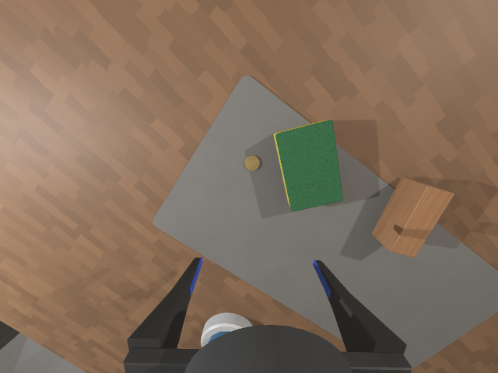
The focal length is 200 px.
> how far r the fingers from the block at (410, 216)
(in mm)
195 mm
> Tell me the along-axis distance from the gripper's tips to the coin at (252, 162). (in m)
0.128 m
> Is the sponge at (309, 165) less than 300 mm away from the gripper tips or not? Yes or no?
yes
